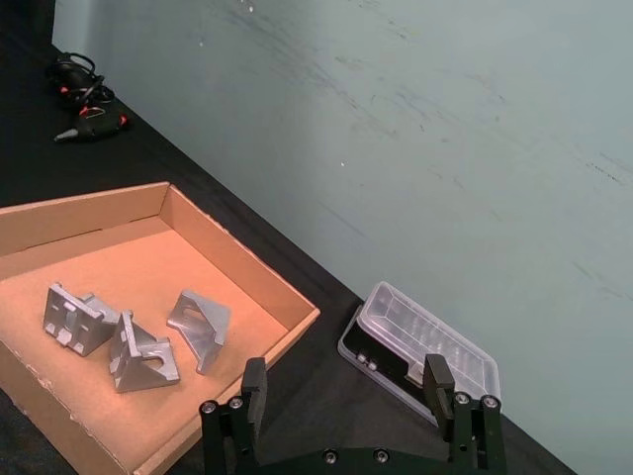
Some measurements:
From the image, the width of the bracket @ (129, 360) is estimated at 4.0 cm.
The real-world distance between the box @ (136, 244) and the plastic case @ (388, 338) is approximately 24.6 cm.
